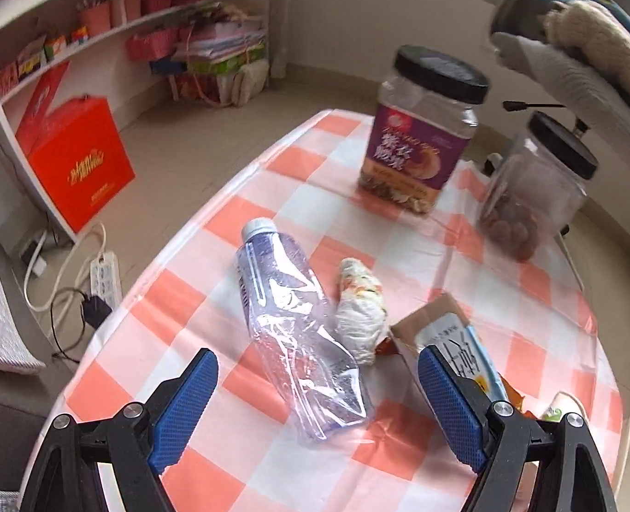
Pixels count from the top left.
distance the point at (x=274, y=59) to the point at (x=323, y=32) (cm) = 23
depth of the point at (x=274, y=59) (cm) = 96
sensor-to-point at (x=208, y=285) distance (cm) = 24
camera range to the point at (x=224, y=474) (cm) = 15
